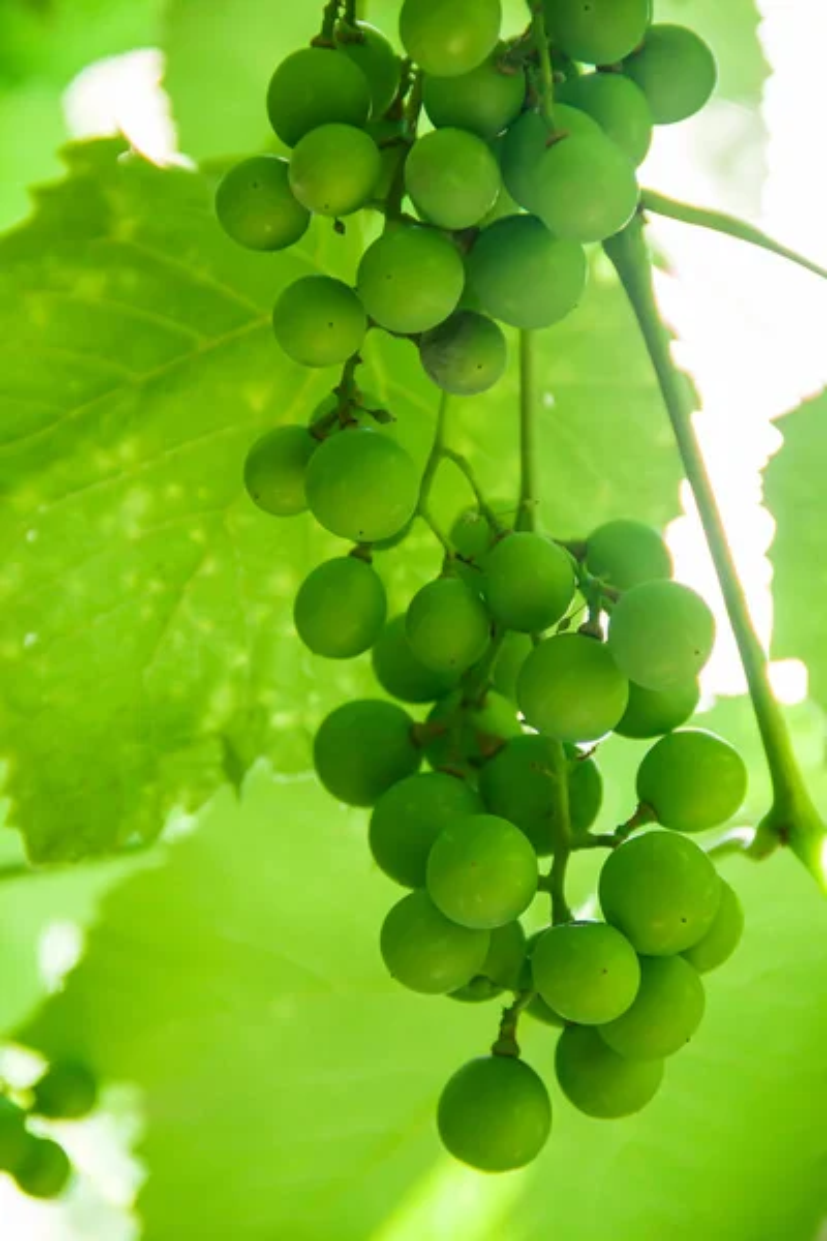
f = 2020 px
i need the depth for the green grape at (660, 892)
~24.0 cm

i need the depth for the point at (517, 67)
~24.4 cm

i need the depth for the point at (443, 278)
~24.1 cm

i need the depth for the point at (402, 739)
~27.5 cm

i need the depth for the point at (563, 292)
~24.6 cm

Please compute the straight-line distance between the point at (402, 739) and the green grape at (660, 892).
~4.9 cm

